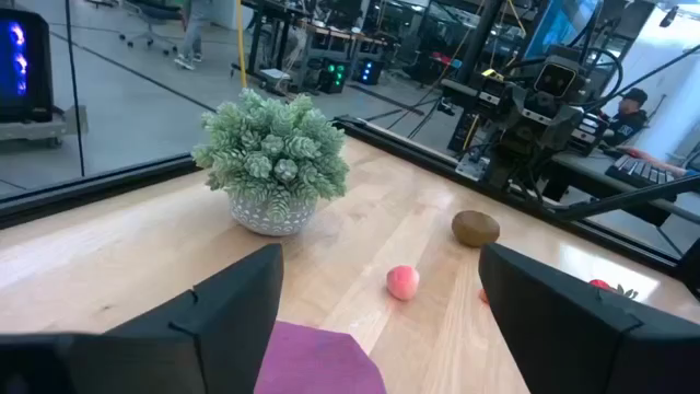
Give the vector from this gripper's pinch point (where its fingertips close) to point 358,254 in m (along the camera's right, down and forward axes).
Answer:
(-0.004, 0.043, 0.296)

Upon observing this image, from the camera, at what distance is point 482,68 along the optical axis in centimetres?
113.9

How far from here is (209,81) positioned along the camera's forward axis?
3671mm

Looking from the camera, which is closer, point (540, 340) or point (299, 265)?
point (540, 340)

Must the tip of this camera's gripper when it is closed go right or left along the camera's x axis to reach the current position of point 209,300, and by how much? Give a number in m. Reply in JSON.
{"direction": "left", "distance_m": 0.038}

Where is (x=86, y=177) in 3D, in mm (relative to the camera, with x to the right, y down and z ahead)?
(-267, -22, 351)

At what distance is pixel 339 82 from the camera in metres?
4.824

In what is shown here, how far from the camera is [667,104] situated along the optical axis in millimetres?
3041

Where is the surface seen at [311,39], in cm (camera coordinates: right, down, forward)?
(-51.3, -196.3, 432.5)

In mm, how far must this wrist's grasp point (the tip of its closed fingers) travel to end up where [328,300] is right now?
232

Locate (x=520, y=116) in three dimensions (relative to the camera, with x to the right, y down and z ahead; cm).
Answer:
(24.0, -12.0, 50.5)

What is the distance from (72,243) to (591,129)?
2.122ft

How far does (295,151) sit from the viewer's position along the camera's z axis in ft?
1.054

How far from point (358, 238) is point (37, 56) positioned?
218.5cm

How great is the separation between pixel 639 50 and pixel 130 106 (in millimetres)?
4386

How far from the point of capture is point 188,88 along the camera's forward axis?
3293mm

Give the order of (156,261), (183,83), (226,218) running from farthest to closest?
(183,83) → (226,218) → (156,261)

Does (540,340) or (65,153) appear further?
(65,153)

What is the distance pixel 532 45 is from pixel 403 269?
884mm

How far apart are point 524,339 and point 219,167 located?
0.293m

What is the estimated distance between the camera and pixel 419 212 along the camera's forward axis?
0.549m

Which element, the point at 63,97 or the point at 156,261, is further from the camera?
the point at 63,97

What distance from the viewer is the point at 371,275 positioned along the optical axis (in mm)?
377

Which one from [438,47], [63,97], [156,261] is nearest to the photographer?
[156,261]

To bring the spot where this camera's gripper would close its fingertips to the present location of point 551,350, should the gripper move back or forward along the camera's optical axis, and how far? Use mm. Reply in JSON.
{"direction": "back", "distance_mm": 35}

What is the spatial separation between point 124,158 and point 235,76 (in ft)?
8.243

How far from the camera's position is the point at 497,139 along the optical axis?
68.1 centimetres
